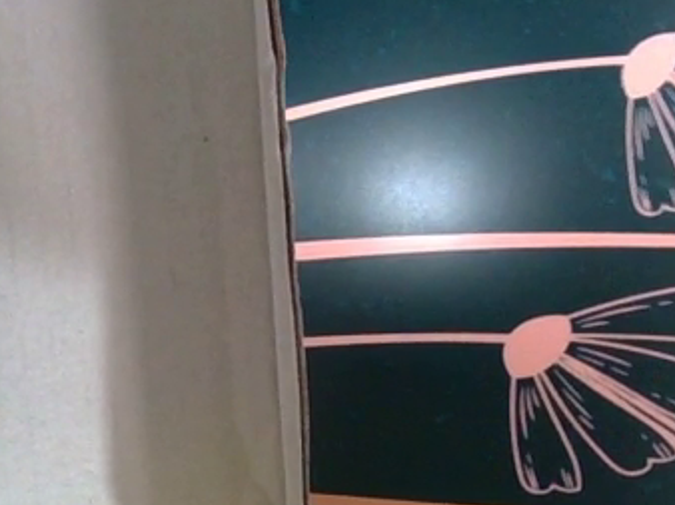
need distance the point at (x=476, y=456) to the point at (x=348, y=124)
I need it in centimeters. Just the number.
20.9
Tell me which of the point at (x=476, y=456) and the point at (x=348, y=124) is more distant from the lens.
point at (x=476, y=456)
How distant is the point at (x=422, y=96) from the point at (x=364, y=32) in centimeters? Just the number.
3.9
Which one is less deep in the scene, the point at (x=582, y=384) or the point at (x=422, y=96)?
point at (x=422, y=96)
How far back from the lens is the point at (x=446, y=8) in centimeters? Just the number.
35.3
